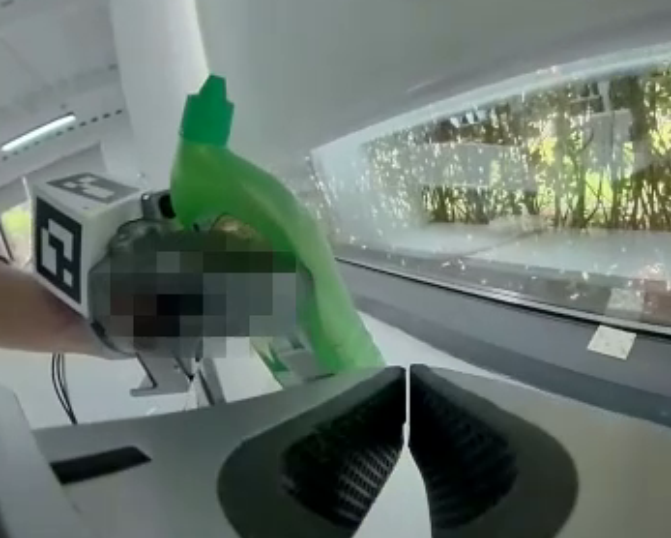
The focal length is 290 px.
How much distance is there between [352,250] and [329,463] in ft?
2.146

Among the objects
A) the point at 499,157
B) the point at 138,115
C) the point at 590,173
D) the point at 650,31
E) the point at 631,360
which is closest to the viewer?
the point at 650,31

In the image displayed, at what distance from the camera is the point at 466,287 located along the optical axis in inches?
15.22

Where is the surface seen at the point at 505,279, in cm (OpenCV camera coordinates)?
(23.3, 2.1, 36.4)

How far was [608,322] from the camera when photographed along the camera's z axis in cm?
21.7

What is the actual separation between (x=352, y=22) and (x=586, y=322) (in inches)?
14.09

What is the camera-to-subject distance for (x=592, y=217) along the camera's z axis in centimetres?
27.4

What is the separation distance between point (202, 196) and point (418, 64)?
164 mm

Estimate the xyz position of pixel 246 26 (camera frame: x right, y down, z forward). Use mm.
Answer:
(-131, -302, 303)

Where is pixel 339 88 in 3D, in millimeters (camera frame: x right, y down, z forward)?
(-2, -160, 233)

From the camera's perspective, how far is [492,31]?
0.112 metres

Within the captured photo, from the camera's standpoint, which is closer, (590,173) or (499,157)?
(590,173)

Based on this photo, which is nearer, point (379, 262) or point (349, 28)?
point (349, 28)

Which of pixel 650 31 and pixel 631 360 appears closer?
pixel 650 31

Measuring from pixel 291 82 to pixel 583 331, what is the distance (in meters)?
0.408

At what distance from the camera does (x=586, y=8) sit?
6.8 cm

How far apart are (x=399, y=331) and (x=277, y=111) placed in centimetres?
34.0

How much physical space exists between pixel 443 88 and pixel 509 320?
262 mm

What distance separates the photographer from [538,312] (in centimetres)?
28.2

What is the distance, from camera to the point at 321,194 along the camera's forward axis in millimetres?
832

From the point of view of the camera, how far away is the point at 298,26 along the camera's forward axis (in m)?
0.229

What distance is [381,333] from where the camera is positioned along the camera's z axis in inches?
16.92

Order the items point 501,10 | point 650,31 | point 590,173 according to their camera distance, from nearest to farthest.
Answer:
point 650,31, point 501,10, point 590,173
